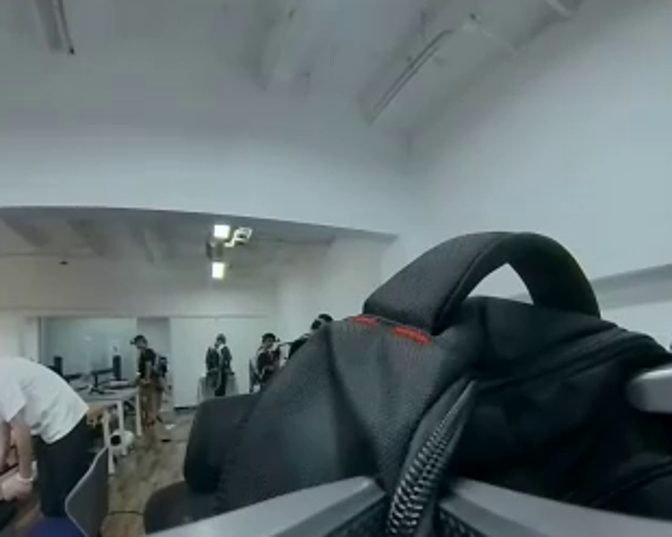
Q: Depth estimate for the spot at (493, 66), please.
A: About 6.6 feet.
Q: Relative to the camera, is the spot at (517, 53) nearer than the spot at (198, 295)?
A: Yes.
Q: What's the depth to the spot at (224, 185)?
A: About 7.4 feet.
Q: Q: distance between the spot at (198, 295) and the spot at (356, 105)?
A: About 15.2 feet.
Q: What is the depth value of the spot at (356, 105)?
A: About 9.2 feet.
Q: How much distance separates the camera from the spot at (341, 94)?
A: About 9.0 feet.
Q: What is the depth value of the spot at (417, 109)?
A: About 8.6 feet.
